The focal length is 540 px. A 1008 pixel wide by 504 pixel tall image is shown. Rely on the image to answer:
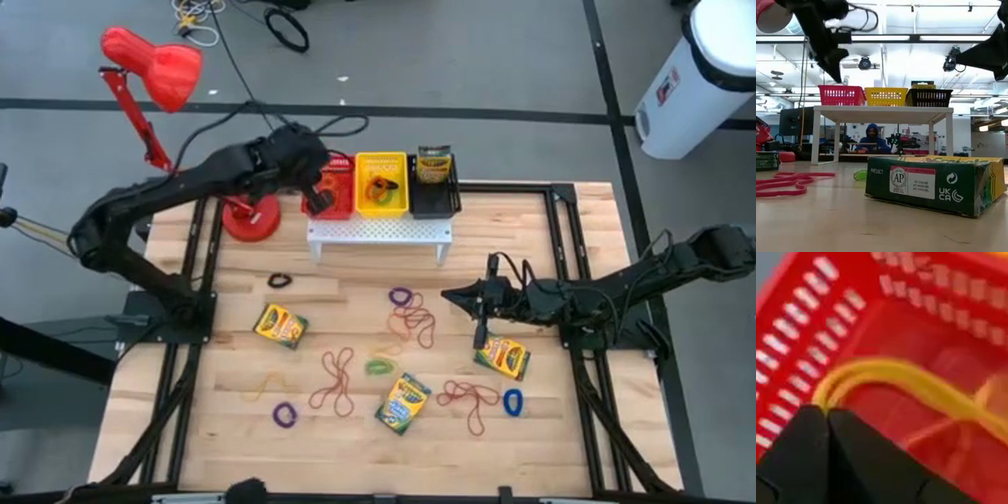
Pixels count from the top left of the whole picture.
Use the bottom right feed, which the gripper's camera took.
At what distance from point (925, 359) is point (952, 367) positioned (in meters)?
0.011

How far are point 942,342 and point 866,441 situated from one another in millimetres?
144

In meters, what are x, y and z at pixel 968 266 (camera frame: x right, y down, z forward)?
(0.027, -0.036, 0.180)

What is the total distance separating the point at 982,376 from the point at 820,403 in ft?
0.215

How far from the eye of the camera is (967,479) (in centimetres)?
21.3

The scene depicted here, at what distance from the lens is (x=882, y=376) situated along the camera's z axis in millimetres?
226

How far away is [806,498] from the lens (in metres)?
0.069

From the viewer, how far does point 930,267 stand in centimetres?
19.4

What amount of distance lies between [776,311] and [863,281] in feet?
0.139

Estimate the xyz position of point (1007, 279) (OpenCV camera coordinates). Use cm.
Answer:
(3.7, -3.1, 17.5)

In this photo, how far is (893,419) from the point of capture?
225 mm

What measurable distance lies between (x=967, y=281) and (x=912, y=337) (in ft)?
0.162

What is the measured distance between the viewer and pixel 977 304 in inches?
7.74

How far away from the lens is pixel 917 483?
75 millimetres

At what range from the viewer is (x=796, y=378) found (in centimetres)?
22.2

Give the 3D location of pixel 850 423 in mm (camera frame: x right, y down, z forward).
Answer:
(-6, 8, 98)

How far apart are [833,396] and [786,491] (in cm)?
15.9

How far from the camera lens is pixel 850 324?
232mm
